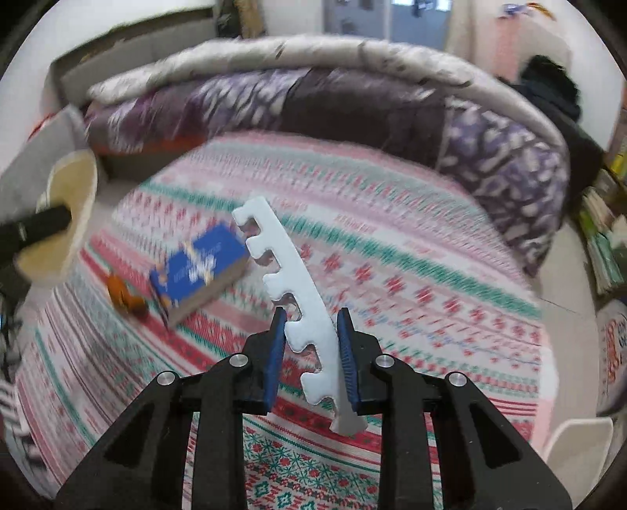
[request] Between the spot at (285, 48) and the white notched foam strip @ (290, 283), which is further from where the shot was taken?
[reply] the spot at (285, 48)
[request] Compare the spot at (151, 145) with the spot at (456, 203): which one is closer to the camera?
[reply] the spot at (456, 203)
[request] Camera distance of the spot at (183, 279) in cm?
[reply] 19.2 cm
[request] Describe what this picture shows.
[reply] A black and blue two-fingered gripper reaches toward a white notched piece above a surface covered in colourful patterned cloth, with a small blue box and an orange-brown object nearby and a bed in the background.
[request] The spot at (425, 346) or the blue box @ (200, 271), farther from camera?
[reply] the blue box @ (200, 271)
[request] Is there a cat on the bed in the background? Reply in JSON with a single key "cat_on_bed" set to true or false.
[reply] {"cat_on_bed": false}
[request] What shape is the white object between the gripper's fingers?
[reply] It is a long, narrow strip with a row of rounded notches cut along one edge.
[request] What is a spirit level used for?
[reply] A spirit level is used to check whether a surface is perfectly horizontal or vertical.
